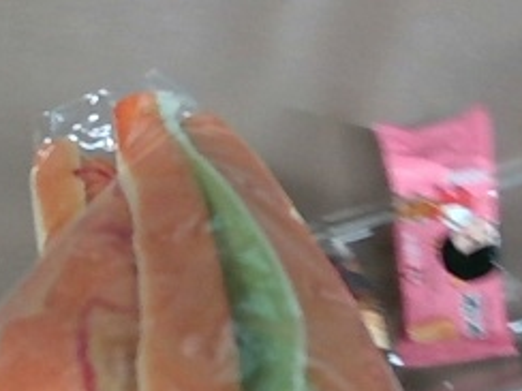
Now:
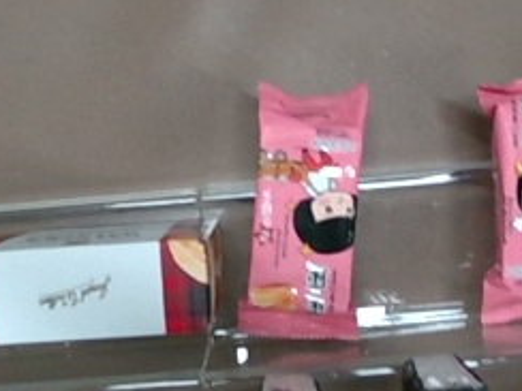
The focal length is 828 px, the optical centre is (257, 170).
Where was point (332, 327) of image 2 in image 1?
[490, 346]
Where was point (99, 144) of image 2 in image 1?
hidden
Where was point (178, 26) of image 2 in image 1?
[269, 71]
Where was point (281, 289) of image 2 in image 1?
[440, 324]
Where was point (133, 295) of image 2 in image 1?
hidden
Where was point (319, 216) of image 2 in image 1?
[467, 250]
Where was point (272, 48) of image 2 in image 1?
[366, 74]
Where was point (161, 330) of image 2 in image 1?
out of view
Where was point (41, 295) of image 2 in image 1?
hidden
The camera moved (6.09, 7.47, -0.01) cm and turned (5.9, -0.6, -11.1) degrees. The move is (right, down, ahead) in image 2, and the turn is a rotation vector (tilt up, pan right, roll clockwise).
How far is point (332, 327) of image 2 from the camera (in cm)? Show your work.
Same point in image 1: (490, 346)
Lens distortion: small
Corrected for the turn = (490, 346) rotated by (-5.9, 0.6, 11.1) degrees = (459, 482)
Disparity in y = 482 - 327 = 155 px
Pixels from centre = 482 - 170 = 312 px
Depth = (focal length * move down - pixels from centre * move ahead) / disparity = (828 * 7.47 - 312 * (-0.01)) / 155 = (6185.16 - (-3.12)) / 155 = 6188.28 / 155 = 39.9 cm
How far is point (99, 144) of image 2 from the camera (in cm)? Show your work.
Same point in image 1: hidden, so can't triangulate
Depth by eye ~ 45.9 cm
